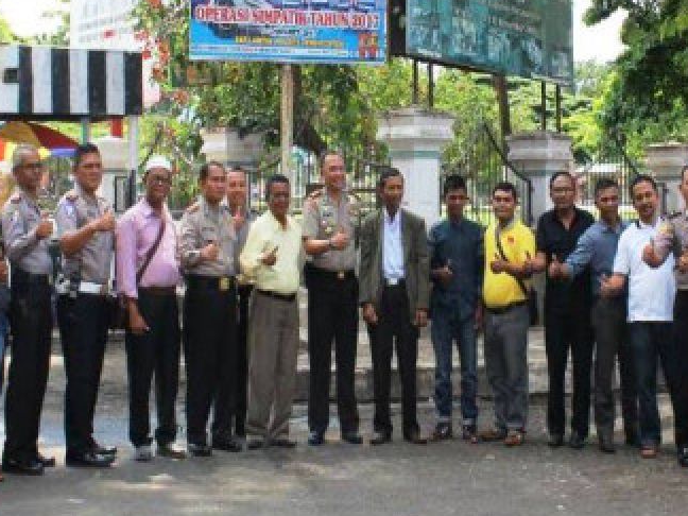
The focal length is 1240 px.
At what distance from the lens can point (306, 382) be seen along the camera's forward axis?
10094mm

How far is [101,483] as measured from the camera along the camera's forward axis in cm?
713

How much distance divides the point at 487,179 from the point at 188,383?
21.1 ft

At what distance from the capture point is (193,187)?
1596 centimetres

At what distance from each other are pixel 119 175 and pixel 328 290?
7.85 meters

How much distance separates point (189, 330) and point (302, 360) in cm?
306

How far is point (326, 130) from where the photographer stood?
17361 millimetres

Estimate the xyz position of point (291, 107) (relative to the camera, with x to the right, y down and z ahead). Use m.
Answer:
(-0.56, -1.60, 13.28)

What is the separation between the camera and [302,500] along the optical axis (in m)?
6.70

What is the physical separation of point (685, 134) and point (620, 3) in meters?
15.8

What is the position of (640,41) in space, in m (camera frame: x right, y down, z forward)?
(5.41, -3.94, 22.32)

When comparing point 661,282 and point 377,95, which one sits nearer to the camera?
point 661,282

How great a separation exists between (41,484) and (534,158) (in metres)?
8.17

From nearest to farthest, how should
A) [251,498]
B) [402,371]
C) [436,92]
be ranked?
[251,498] → [402,371] → [436,92]

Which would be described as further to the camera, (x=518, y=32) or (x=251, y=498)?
(x=518, y=32)

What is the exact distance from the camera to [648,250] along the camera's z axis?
24.6 ft

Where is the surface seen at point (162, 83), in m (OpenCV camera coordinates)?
(-2.64, -2.55, 18.27)

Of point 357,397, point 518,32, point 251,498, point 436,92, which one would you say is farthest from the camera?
point 436,92

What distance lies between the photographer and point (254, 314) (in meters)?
8.34

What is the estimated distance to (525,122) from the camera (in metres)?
48.1

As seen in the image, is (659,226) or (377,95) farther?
(377,95)

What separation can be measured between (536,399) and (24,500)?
4.74 metres

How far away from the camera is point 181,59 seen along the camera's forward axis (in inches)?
626
